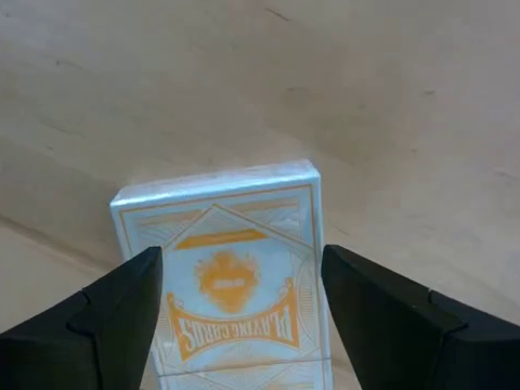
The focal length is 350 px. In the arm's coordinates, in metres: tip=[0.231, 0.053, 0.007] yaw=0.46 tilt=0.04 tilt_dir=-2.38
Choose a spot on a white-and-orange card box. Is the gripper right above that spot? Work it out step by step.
White-and-orange card box: pixel (233, 221)
Where the gripper would land: (244, 250)
Error right in the picture ≈ -0.004 m
Error up in the picture ≈ 0.011 m
Picture right, in the arm's axes = (cos(yaw), sin(yaw)) = (cos(0.46), sin(0.46)) = (0.896, 0.444)
Picture up, in the arm's axes = (-sin(yaw), cos(yaw)) = (-0.444, 0.896)
Move = error right × picture right + error up × picture up = -0.004 × (0.896, 0.444) + 0.011 × (-0.444, 0.896) = (-0.008, 0.008) m
Goal = tip + move = (0.231, 0.053) + (-0.008, 0.008) = (0.223, 0.061) m
Length of the move = √((-0.008)² + 0.008²) = 0.011 m
Lined up (within 0.02 m)? 0.011 < 0.02, so yes
